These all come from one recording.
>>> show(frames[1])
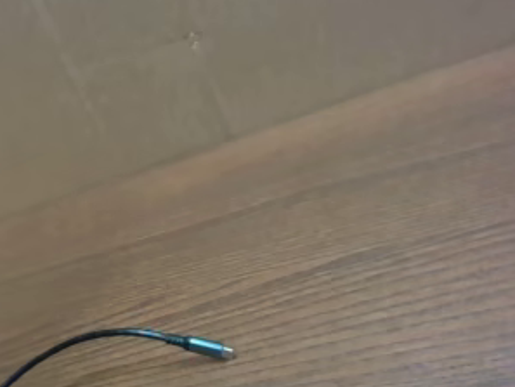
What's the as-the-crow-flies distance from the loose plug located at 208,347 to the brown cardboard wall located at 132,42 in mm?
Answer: 372 millimetres
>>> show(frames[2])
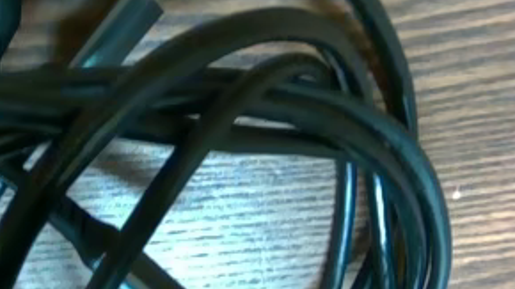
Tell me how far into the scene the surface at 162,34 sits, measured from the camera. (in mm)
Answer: 117 millimetres
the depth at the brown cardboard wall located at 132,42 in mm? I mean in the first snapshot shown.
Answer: 600 millimetres
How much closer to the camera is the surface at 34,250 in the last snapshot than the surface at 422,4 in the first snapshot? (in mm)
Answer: 432 millimetres
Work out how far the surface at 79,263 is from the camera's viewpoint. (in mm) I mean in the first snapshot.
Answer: 534 millimetres
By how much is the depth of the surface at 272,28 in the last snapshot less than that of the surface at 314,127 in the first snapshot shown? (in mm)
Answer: 492 millimetres
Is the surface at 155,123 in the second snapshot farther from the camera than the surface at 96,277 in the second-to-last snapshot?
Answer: no
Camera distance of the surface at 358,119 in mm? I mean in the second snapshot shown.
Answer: 104 millimetres
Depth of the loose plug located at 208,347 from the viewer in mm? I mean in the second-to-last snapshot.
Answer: 356 millimetres
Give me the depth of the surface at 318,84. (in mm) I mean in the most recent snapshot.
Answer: 102 millimetres
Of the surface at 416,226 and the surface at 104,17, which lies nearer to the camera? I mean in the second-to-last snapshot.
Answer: the surface at 416,226
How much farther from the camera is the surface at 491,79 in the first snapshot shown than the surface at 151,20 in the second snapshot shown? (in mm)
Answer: 422 millimetres
